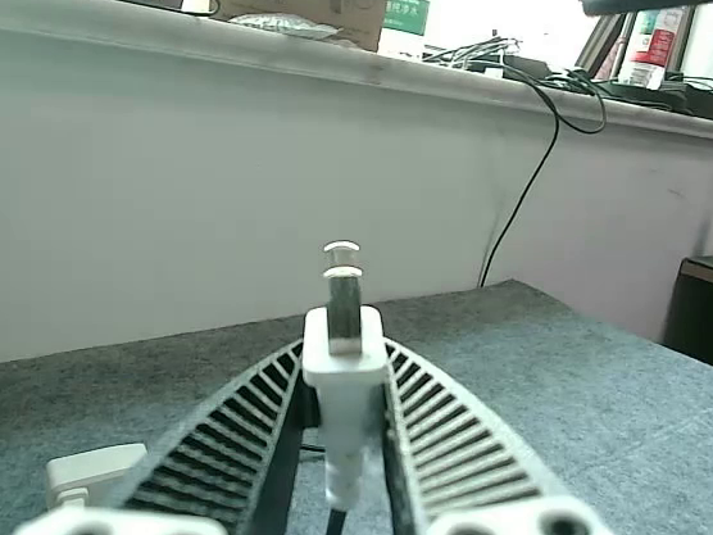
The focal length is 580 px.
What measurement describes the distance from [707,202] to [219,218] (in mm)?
1024

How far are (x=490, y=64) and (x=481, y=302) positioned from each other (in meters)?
0.296

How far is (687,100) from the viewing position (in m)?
1.021

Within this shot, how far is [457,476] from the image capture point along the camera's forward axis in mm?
86

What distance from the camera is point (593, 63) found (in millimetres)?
897

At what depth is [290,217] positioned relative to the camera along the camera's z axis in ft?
1.852

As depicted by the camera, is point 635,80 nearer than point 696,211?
Yes

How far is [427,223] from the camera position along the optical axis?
0.688 m

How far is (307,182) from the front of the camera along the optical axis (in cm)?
56.3

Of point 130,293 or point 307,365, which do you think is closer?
point 307,365

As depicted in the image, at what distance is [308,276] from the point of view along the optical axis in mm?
602

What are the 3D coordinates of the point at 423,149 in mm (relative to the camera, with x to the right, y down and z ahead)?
(75, -132, 644)

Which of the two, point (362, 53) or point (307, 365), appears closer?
point (307, 365)

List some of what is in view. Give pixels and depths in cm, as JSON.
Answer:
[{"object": "white two-prong plug", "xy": [344, 381], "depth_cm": 11.5}]

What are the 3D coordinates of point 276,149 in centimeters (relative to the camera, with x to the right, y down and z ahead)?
(-7.3, -10.8, 53.0)

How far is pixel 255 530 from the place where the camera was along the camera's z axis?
0.275ft

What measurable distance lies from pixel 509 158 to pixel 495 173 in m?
0.029

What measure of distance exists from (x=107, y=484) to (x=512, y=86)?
0.585 meters
